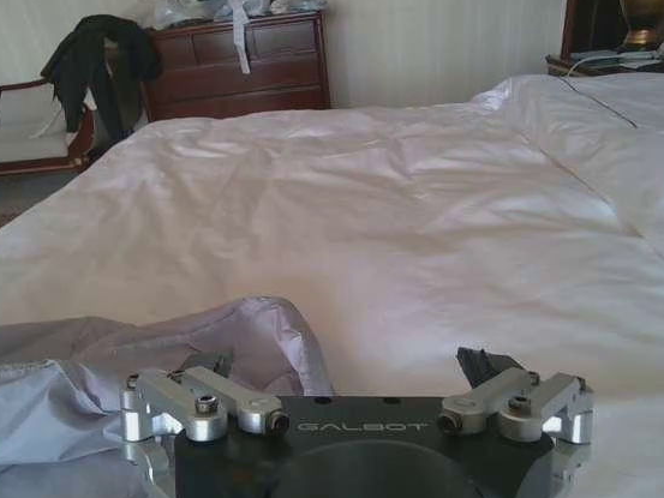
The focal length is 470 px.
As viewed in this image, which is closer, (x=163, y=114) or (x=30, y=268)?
(x=30, y=268)

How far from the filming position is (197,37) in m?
2.73

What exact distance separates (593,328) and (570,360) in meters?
0.06

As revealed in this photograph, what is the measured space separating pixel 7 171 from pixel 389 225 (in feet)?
9.94

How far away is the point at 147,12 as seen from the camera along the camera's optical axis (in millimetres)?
2762

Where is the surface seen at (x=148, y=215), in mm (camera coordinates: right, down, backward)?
(-329, -60, -834)

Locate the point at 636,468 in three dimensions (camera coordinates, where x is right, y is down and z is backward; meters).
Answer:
(0.210, 0.151, -0.324)

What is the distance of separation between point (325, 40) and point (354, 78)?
0.32m

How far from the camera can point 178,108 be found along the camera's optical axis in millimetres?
2929

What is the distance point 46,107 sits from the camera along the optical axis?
10.644ft

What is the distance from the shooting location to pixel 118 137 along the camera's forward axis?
2.67m

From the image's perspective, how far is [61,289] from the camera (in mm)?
612

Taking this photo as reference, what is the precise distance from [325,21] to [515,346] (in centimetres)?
314.6

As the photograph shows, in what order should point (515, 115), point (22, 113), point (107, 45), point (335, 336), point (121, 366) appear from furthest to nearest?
point (22, 113), point (107, 45), point (515, 115), point (335, 336), point (121, 366)

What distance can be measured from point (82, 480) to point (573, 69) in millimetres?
2090

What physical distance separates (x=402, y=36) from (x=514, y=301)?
3.08 meters

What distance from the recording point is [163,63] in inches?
110.40

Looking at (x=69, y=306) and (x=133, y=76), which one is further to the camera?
(x=133, y=76)

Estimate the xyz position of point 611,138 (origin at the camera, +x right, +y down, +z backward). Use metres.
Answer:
(0.474, -0.188, -0.799)

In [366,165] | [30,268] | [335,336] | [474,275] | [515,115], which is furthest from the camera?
[515,115]

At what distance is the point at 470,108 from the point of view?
1.42 meters

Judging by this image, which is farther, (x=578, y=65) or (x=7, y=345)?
(x=578, y=65)

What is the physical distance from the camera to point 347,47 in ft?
10.54
